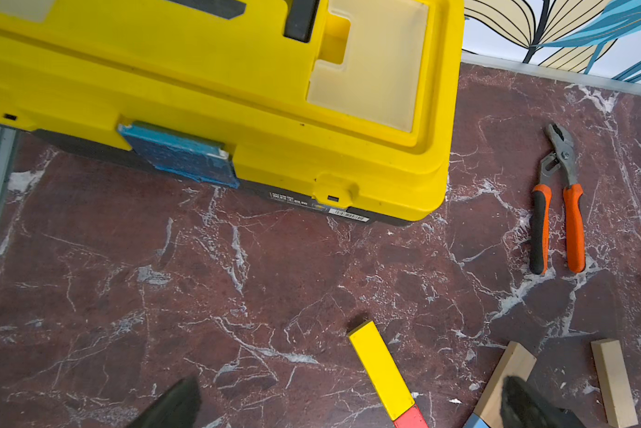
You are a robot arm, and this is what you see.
| the yellow toolbox near (258, 63) vert. offset from the gripper axis, wrist cam | 3.1 inches up |
| the yellow bar near (378, 362) side relative to gripper (left/right) | right |
| the yellow toolbox near (258, 63) forward separation from the gripper tips along the approach axis | 5.6 inches |
| TCP lateral offset to the yellow toolbox near (258, 63) | 2.1 inches to the left |
